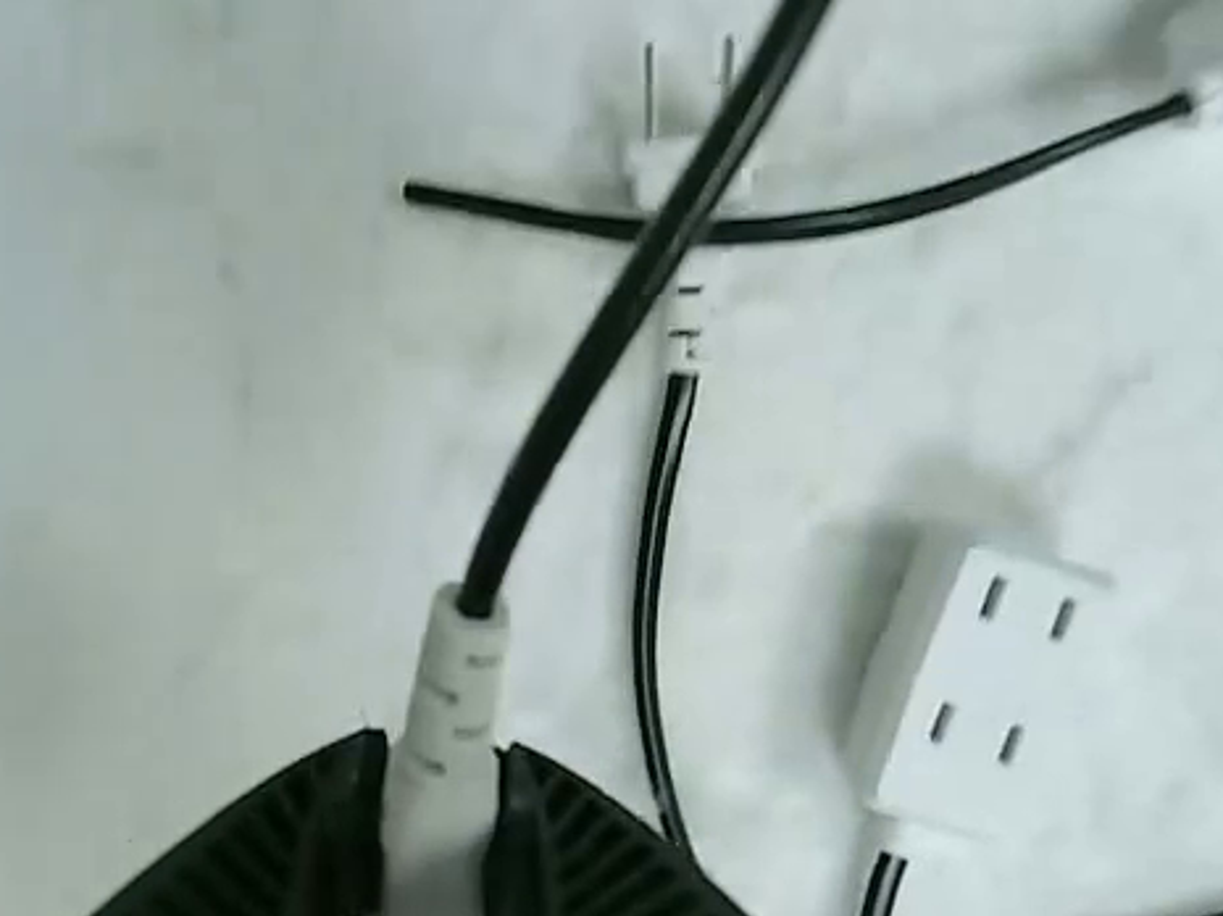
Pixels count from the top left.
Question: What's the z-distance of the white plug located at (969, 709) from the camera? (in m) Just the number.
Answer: 0.203

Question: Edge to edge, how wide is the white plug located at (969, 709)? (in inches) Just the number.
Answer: 1.5

